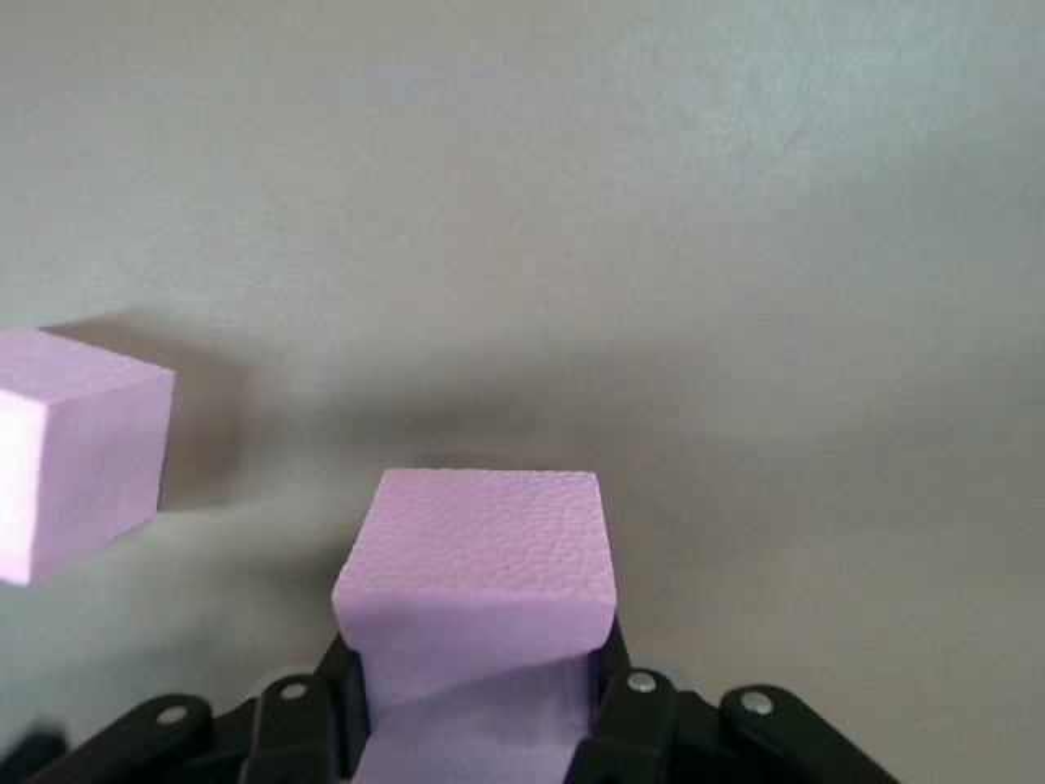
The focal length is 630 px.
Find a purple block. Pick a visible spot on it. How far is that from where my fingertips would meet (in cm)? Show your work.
Where the fingertips would meet: at (485, 624), depth ≈ 16.4 cm
Purple block: at (85, 409), depth ≈ 19.4 cm
Ahead = object depth − fingertip depth = 19.4 − 16.4 = 3.0 cm
Right of the fingertips ≈ -12.6 cm
Down from the fingertips ≈ -5.5 cm
Straight-line distance = √(ahead² + right² + down²) = √(3.0² + (-12.6)² + (-5.5)²) = 14.1 cm
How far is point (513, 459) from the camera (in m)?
0.224
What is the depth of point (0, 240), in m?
0.231
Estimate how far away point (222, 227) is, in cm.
21.9
